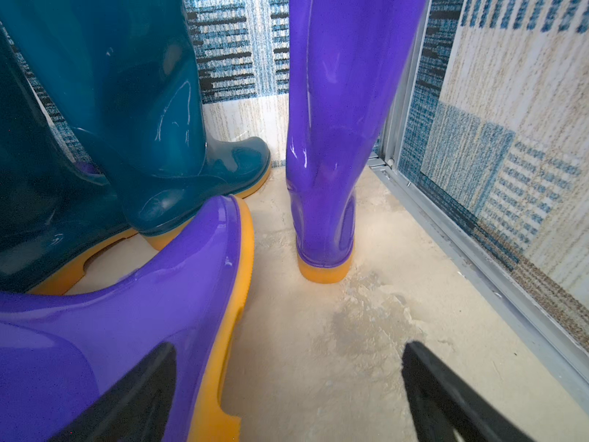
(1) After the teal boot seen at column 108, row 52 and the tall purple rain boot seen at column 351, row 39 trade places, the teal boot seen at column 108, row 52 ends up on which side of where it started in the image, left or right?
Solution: right
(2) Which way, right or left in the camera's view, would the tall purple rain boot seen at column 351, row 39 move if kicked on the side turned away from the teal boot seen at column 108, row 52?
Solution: left
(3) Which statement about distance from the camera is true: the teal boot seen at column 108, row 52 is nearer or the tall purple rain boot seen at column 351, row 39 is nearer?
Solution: the tall purple rain boot is nearer
